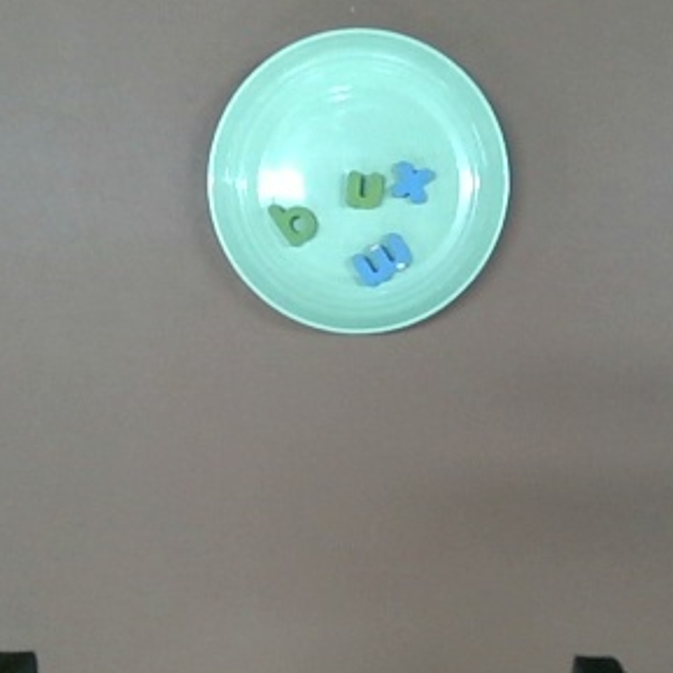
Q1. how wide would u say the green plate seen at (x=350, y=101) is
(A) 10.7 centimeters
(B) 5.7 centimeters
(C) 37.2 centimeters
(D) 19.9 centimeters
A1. D

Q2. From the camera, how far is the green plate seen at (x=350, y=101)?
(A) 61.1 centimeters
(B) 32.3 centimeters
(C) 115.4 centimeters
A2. A

